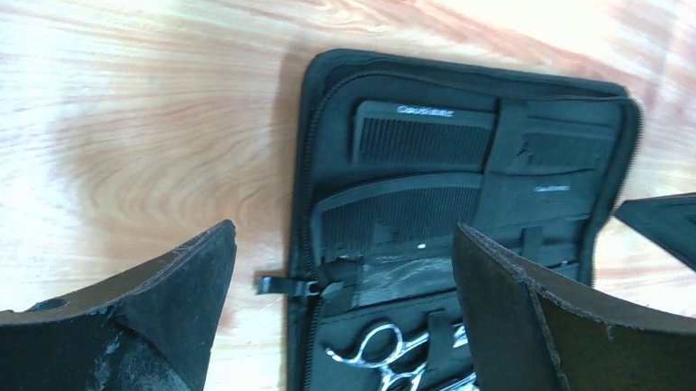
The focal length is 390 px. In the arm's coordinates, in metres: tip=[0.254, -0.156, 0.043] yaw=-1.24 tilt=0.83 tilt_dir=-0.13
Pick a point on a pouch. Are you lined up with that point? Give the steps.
Pouch: at (445, 144)
Spot straight below the gripper: (316, 217)
Offset right in the picture ≈ 0.065 m
Offset up in the picture ≈ 0.032 m
Picture right, in the arm's axes = (cos(yaw), sin(yaw)) = (cos(-1.24), sin(-1.24)) = (0.325, -0.946)
Picture up, in the arm's axes = (-sin(yaw), cos(yaw)) = (0.946, 0.325)
Move = offset right × picture right + offset up × picture up = 0.065 × (0.325, -0.946) + 0.032 × (0.946, 0.325) = (0.051, -0.051) m
New position = tip + move = (0.254, -0.156) + (0.051, -0.051) = (0.305, -0.207) m
Length of the move = √(0.051² + (-0.051)²) = 0.072 m
Lined up (within 0.02 m)? 0.072 ≥ 0.02, so no
